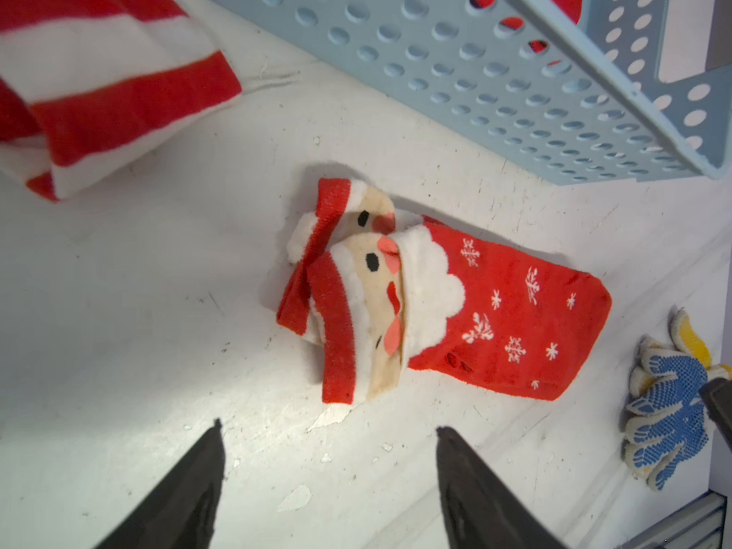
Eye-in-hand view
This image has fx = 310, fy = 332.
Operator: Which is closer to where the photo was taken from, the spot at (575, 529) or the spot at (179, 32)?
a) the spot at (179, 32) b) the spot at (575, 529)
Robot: a
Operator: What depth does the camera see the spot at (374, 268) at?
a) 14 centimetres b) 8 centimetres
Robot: a
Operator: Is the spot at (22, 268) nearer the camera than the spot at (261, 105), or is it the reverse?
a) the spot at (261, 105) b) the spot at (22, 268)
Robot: b
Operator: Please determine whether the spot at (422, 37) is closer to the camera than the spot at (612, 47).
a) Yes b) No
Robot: a
